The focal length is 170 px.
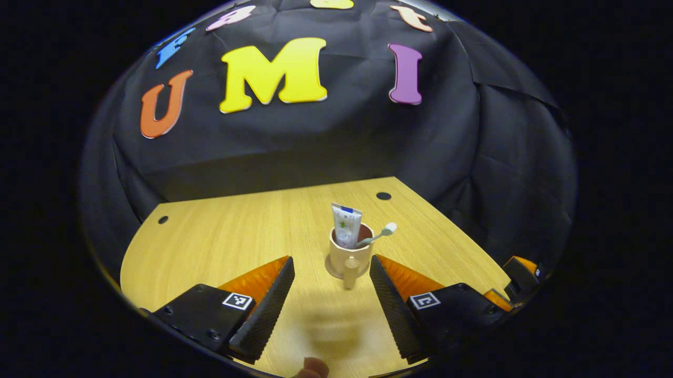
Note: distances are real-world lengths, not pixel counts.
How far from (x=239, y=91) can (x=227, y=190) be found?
15.72 inches

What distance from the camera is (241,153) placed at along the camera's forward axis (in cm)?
46.3

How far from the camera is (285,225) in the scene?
44.6 cm

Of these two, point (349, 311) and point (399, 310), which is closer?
point (399, 310)

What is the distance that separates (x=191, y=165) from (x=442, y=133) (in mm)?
955

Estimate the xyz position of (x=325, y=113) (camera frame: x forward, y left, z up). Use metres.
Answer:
(0.453, 0.024, 0.276)

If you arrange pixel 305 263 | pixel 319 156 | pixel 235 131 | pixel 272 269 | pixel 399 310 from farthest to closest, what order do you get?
pixel 319 156
pixel 235 131
pixel 305 263
pixel 272 269
pixel 399 310

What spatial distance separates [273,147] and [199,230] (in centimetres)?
39.0

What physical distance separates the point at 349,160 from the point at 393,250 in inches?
14.64

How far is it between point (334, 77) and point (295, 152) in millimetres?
297

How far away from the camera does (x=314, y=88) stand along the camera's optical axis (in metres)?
0.40

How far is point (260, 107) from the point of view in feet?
1.30

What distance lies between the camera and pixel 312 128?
472mm

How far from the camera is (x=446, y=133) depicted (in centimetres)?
53.5

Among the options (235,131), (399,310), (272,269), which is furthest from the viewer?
(235,131)

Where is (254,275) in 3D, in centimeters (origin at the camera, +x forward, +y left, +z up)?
(10.5, 6.1, -7.1)

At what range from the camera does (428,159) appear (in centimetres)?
60.8

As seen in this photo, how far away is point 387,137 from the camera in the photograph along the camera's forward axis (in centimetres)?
55.9

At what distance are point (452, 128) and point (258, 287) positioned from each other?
0.79 metres

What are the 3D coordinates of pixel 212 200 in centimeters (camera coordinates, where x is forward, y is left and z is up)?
(54.8, 48.7, -2.8)

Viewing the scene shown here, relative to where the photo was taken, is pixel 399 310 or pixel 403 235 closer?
pixel 399 310

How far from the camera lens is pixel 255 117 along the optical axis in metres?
0.41

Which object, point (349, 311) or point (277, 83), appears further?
point (277, 83)
